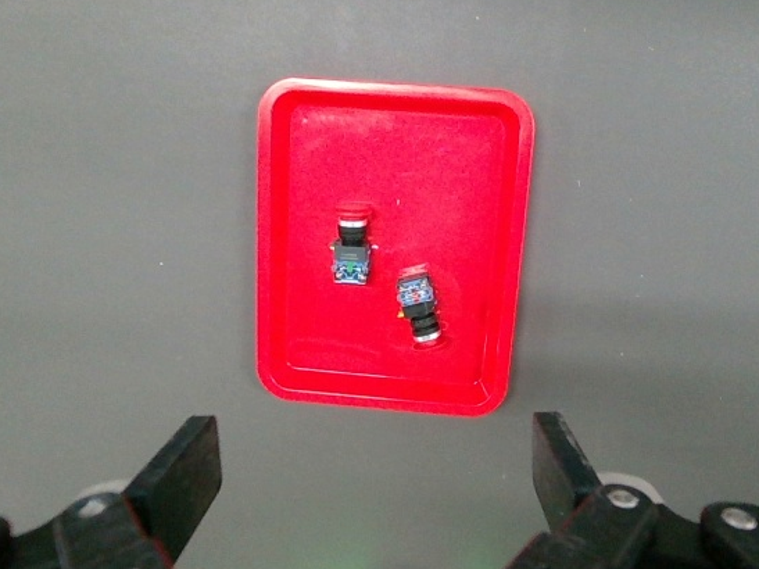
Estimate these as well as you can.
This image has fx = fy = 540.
<question>Quick one: fingertip distance to the red tray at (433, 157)?</question>
<answer>About 40.8 cm</answer>
